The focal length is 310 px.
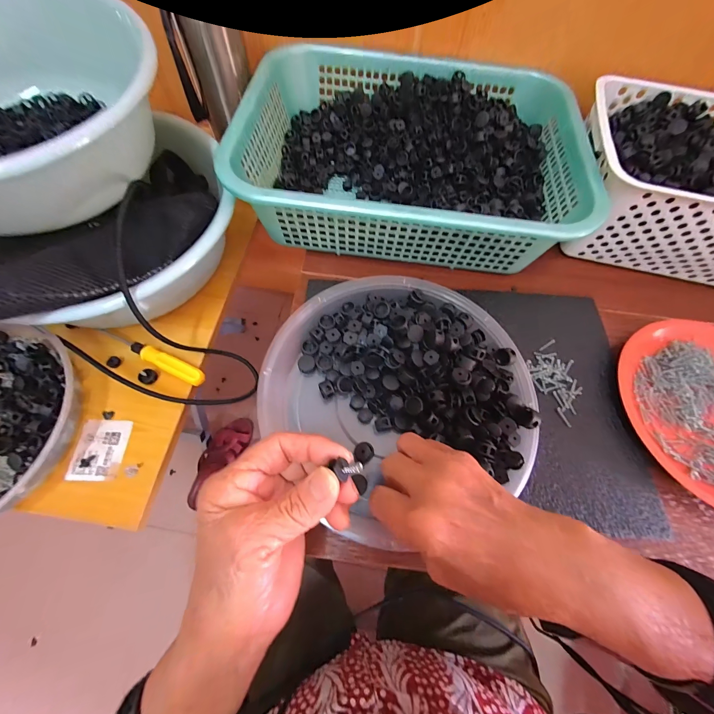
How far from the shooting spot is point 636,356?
33.3 centimetres

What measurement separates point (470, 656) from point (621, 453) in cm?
26.8

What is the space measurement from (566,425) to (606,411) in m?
0.05

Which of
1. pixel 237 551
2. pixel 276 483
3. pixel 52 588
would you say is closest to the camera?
pixel 237 551

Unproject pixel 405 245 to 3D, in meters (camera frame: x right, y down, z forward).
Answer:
(0.055, -0.124, 0.347)

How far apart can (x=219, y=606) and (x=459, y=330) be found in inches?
10.15

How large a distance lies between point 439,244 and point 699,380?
0.30 m

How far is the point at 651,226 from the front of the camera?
330mm

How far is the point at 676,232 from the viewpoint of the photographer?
32.8 cm

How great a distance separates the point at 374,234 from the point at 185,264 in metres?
0.19

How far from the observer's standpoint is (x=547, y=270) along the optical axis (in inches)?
15.73

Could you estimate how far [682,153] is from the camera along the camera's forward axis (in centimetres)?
33.3

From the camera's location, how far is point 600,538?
177mm

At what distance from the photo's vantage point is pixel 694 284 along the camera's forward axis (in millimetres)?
395

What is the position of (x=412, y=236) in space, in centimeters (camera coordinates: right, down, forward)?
(5.9, -12.8, 33.0)

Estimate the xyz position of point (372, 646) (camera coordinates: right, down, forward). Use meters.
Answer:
(0.016, 0.308, 0.330)

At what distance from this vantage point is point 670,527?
10.54 inches

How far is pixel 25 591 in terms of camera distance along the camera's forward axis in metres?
1.16

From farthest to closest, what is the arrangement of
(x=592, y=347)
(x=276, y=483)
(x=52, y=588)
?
(x=52, y=588) → (x=592, y=347) → (x=276, y=483)

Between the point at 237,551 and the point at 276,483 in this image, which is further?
the point at 276,483

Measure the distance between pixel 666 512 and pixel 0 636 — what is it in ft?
6.33

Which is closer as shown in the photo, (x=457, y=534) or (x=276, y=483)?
(x=457, y=534)

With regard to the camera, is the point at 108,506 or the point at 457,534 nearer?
the point at 457,534
